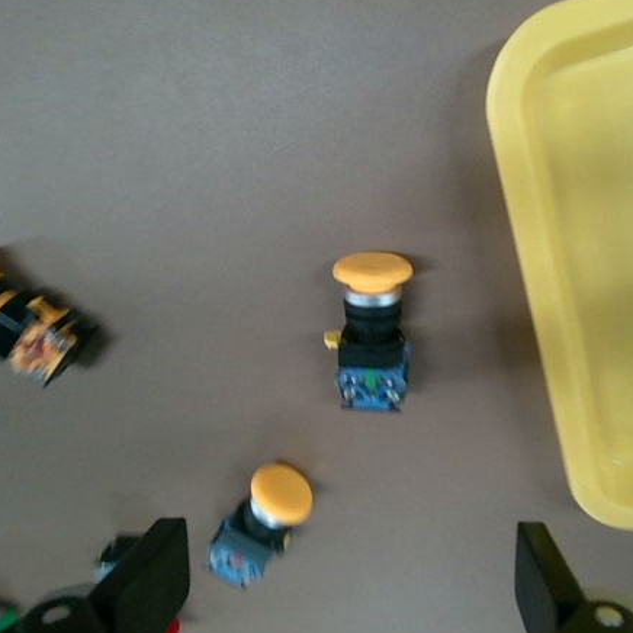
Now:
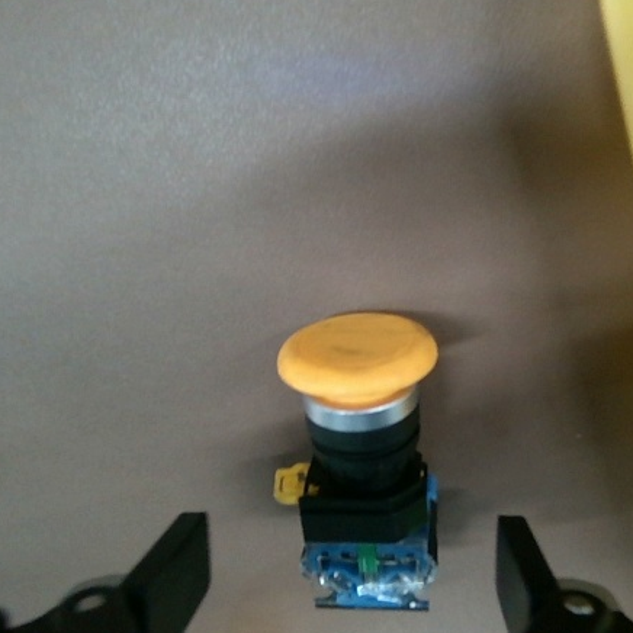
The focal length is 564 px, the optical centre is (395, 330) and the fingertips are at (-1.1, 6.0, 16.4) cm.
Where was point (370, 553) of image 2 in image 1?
[372, 376]
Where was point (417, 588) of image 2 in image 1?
[395, 400]
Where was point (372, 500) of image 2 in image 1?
[375, 345]
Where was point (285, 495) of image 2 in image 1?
[330, 342]
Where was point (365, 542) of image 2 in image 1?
[370, 368]
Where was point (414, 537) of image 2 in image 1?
[395, 369]
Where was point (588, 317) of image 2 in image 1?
[493, 262]
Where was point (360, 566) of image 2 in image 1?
[366, 384]
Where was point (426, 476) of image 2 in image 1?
[403, 341]
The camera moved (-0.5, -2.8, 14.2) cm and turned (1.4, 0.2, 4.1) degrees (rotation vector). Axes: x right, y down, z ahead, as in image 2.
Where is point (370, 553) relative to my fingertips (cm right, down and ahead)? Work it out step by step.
Match in image 1: (372, 376)
Lens distortion: small
With the camera's turn undone = (372, 376) rotated by (-1.4, -0.2, -4.1) degrees = (374, 392)
Disparity in y = 392 - 553 = -161 px
Pixels from centre = 392 - 330 = 62 px
Depth = (focal length × move down - pixels from centre × move ahead) / disparity = (564 × (-2.8) - 62 × 14.2) / (-161) = (-1579.2 - 880.4) / (-161) = -2459.6 / (-161) = 15.3 cm
Right of the camera = (x - centre x) × depth / focal length = (370 - 395) × 15.3 / 564 = -0.7 cm
Down from the camera = (y - centre y) × depth / focal length = (553 - 330) × 15.3 / 564 = 6.0 cm
From the fingertips = (right, down, depth) - fingertips = (-0.7, 6.0, 15.3) - (-1.1, 6.0, 16.4) = (0.4, 0.0, -1.1) cm
Between the fingers? yes
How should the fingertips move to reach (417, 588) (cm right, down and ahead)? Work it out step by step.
Match in image 1: (395, 400)
Lens distortion: small
With the camera's turn undone = (395, 400) rotated by (-1.4, -0.2, -4.1) degrees = (399, 414)
Disparity in y = 414 - 588 = -174 px
Pixels from centre = 414 - 330 = 84 px
Depth = (focal length × move down - pixels from centre × move ahead) / disparity = (564 × (-2.8) - 84 × 14.2) / (-174) = (-1579.2 - 1192.8) / (-174) = -2772 / (-174) = 15.9 cm
Right of the camera = (x - centre x) × depth / focal length = (417 - 395) × 15.9 / 564 = 0.6 cm
Down from the camera = (y - centre y) × depth / focal length = (588 - 330) × 15.9 / 564 = 7.3 cm
From the fingertips = (right, down, depth) - fingertips = (0.6, 7.3, 15.9) - (-1.1, 6.0, 16.4) = (1.7, 1.3, -0.5) cm
Between the fingers? maybe
